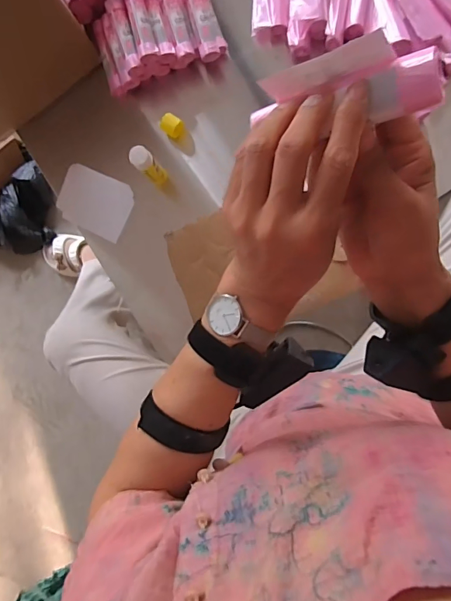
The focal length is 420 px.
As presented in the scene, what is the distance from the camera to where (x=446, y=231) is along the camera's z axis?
64.2cm

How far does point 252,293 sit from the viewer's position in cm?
32.4

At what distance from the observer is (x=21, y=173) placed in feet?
3.787

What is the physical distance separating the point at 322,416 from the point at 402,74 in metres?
0.315

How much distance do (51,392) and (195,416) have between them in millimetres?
1043

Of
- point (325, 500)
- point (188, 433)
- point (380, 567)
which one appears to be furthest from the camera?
point (188, 433)

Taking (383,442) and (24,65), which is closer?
(383,442)

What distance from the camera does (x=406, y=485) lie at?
27.2 cm

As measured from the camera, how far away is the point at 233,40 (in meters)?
0.806

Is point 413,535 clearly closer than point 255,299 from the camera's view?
Yes

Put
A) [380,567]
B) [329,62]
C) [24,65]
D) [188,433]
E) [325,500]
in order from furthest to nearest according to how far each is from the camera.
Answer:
1. [24,65]
2. [188,433]
3. [325,500]
4. [329,62]
5. [380,567]

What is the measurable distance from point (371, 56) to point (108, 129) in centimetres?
64.9

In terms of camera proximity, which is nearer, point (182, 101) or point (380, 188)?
point (380, 188)

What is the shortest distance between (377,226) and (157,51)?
532mm

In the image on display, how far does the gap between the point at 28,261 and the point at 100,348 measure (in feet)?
2.508

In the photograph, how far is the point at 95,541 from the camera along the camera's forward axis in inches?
12.68

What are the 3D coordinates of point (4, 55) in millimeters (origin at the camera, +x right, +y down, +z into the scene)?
(-315, -350, 582)

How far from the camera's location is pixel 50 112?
0.745 meters

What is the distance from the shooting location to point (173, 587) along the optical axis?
9.79 inches

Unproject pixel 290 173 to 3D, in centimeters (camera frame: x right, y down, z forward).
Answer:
(3.8, -7.6, 24.8)

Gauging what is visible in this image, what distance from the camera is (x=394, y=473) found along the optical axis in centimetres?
28.1

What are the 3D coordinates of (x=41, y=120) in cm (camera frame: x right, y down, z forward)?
(-33.2, -32.5, 74.0)

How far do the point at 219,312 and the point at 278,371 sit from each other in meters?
0.084
